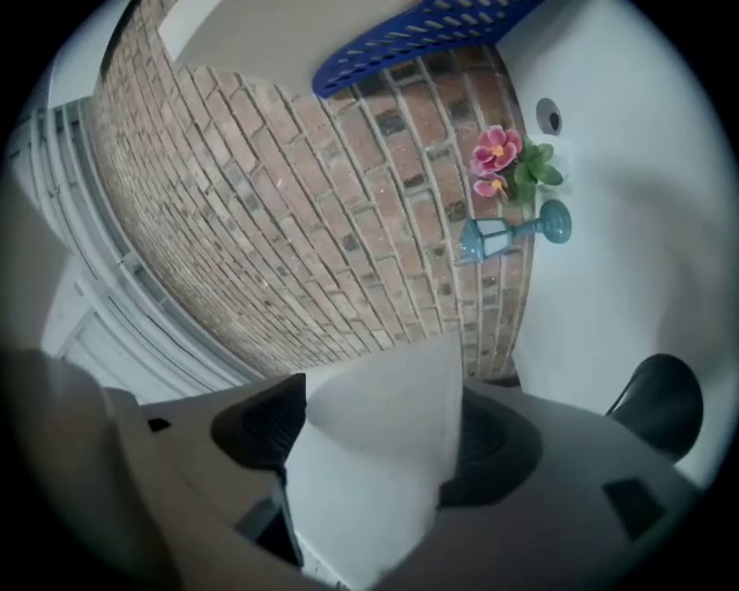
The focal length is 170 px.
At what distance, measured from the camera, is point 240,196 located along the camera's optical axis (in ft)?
1.108

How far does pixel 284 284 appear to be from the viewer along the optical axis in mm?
511

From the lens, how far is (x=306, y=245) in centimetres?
40.6

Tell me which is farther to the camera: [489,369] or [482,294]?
[489,369]

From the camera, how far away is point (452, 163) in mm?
243

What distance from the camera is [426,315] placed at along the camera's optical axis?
49.4 cm

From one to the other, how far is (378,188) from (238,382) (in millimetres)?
1577

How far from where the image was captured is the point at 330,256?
41.7cm

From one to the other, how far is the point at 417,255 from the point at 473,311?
0.244 meters

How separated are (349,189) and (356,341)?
511mm

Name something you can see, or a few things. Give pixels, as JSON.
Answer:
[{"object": "shade wall", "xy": [371, 473]}]

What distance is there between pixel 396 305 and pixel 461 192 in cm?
32.0

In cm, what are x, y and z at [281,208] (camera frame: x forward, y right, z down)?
(34.9, -19.9, -19.6)

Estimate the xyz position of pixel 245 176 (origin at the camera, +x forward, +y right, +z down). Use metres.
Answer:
(0.302, -0.281, -0.270)

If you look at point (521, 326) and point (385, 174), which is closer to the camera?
point (385, 174)

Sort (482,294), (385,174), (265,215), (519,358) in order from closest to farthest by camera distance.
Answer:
1. (385,174)
2. (265,215)
3. (482,294)
4. (519,358)

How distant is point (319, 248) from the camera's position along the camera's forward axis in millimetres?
406

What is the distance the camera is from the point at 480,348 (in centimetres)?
55.6
